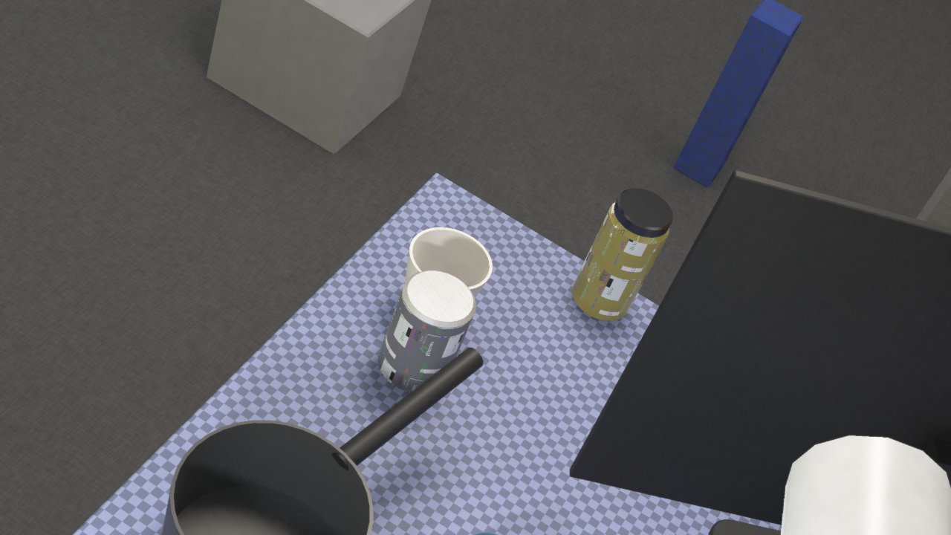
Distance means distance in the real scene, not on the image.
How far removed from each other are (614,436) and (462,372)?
0.170m

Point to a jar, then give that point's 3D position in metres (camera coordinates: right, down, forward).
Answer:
(622, 254), at (0.155, -0.014, 1.543)

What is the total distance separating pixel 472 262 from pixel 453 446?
0.675 ft

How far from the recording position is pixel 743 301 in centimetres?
112.4

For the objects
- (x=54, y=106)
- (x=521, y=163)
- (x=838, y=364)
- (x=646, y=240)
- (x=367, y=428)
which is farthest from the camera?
(x=521, y=163)

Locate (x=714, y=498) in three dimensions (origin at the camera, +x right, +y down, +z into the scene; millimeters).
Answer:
(211, 204, 1295)

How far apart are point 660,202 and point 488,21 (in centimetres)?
176.8

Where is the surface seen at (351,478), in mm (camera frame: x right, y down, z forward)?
(-107, 183, 1270)

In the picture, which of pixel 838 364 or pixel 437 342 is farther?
pixel 437 342

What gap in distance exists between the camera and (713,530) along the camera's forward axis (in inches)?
56.74

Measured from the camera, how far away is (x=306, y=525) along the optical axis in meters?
1.318

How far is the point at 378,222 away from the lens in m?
2.697

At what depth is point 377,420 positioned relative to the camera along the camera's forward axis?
130.0 centimetres

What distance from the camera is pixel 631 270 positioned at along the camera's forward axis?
5.107 ft

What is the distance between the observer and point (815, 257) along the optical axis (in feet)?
3.569

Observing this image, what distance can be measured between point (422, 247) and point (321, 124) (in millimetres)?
1286

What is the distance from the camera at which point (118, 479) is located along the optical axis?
2.157m

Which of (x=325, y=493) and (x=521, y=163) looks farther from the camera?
(x=521, y=163)
